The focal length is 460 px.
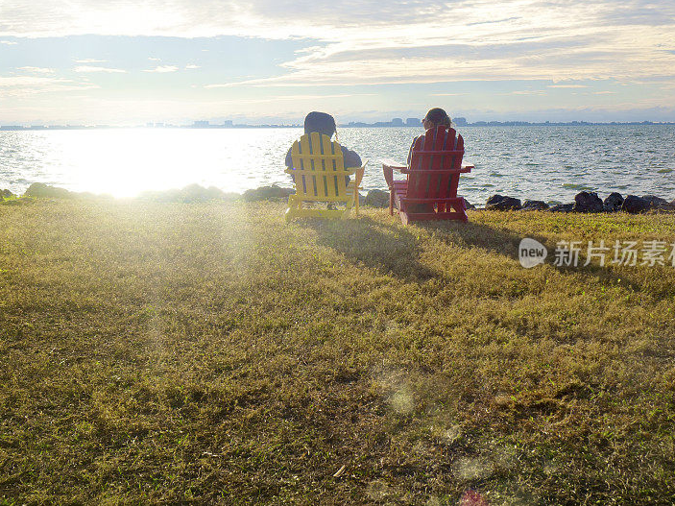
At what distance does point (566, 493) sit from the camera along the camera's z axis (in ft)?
8.40

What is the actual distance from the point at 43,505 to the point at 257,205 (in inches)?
361

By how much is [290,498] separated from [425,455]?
87cm

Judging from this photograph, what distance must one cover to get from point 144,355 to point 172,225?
16.7 feet

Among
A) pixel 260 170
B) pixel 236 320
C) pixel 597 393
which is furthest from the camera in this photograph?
pixel 260 170

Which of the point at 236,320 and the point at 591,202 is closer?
the point at 236,320

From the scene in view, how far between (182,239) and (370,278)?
363 centimetres

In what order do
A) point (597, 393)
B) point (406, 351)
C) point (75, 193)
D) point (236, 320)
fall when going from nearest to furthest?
point (597, 393) < point (406, 351) < point (236, 320) < point (75, 193)

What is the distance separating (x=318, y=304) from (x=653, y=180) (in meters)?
27.4

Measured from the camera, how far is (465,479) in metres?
2.70

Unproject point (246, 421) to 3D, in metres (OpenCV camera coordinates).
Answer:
(-0.63, 1.18, 3.23)

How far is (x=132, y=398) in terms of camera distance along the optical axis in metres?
3.50

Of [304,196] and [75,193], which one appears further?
[75,193]

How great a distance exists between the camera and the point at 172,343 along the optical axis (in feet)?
14.1

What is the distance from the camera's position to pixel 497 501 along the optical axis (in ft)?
8.33

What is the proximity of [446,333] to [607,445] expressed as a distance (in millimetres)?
1609

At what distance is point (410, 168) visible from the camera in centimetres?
846

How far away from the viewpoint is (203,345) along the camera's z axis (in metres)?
4.26

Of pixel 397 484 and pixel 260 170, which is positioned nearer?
pixel 397 484

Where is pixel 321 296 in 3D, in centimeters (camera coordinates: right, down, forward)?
(-18, 48, 518)

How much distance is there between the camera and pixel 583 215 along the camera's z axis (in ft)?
33.9

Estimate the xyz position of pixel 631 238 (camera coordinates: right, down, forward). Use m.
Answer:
(4.50, -0.22, 6.98)

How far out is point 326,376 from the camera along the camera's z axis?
3688 mm
